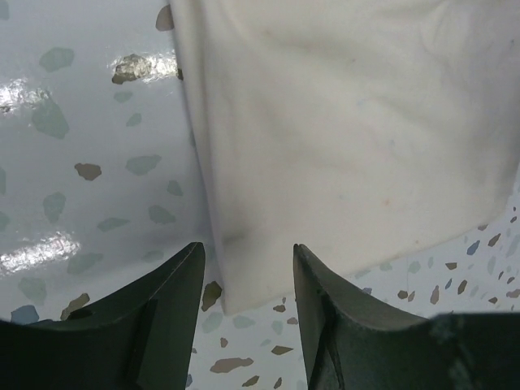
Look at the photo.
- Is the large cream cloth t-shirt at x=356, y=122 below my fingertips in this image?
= no
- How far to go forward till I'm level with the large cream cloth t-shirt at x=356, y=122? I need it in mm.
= 94
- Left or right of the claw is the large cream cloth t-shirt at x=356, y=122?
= right
